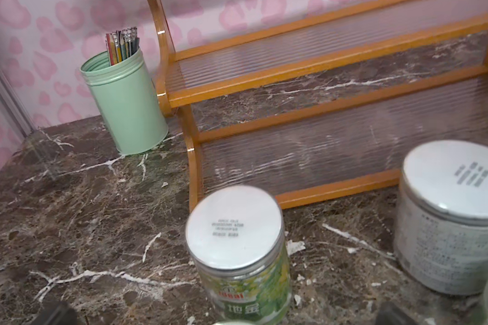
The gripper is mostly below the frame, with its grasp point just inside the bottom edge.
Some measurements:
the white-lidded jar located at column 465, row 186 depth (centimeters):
23.5
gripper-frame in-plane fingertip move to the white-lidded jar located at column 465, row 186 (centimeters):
right: 18.6; down: 4.6
